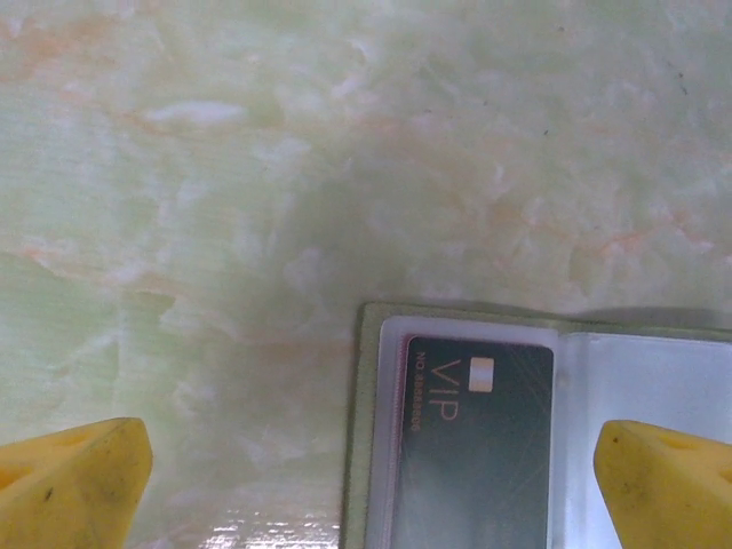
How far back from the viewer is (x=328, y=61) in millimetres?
161

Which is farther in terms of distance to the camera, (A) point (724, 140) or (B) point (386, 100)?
(A) point (724, 140)

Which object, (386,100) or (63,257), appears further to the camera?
(386,100)

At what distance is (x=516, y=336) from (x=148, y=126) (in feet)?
0.464

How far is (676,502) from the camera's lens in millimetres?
70

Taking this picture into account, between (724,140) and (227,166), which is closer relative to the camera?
(227,166)

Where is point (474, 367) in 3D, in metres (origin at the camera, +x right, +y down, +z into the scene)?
(0.036, 0.031, 0.149)

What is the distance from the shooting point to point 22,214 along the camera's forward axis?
132 millimetres

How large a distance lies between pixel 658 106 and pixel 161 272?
215 millimetres

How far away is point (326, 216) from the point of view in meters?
0.155

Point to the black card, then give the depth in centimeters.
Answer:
(469, 458), 14.6 centimeters

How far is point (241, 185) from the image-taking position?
149 mm

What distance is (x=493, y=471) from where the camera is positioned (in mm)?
147

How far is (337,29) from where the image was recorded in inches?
6.41

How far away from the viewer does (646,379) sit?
0.531 ft

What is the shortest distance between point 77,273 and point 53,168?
0.108 ft

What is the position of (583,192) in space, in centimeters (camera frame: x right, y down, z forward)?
(8.9, -3.3, 18.3)

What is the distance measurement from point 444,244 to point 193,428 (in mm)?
104
